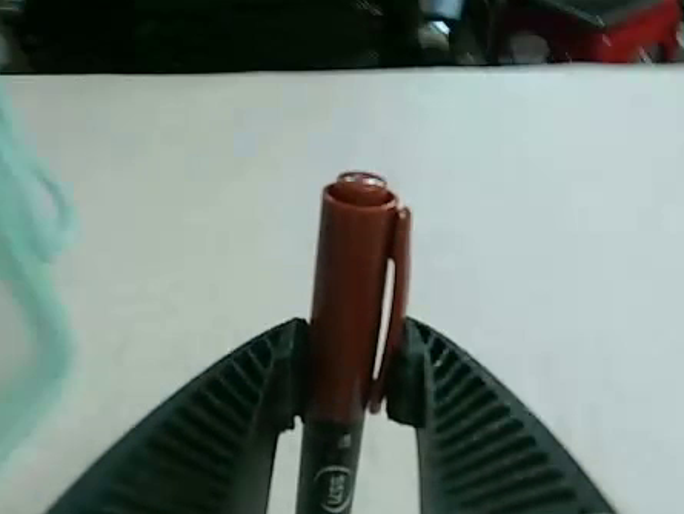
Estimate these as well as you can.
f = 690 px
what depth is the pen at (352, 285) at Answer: The depth is 12.4 cm.
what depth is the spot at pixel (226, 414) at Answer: The depth is 10.4 cm.
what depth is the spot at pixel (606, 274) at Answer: The depth is 40.0 cm.
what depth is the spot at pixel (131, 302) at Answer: The depth is 36.5 cm.
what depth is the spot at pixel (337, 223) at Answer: The depth is 12.1 cm.
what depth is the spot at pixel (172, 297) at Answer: The depth is 36.8 cm.
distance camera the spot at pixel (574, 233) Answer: I'd estimate 42.6 cm.
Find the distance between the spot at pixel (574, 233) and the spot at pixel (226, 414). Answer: About 36.2 cm apart.
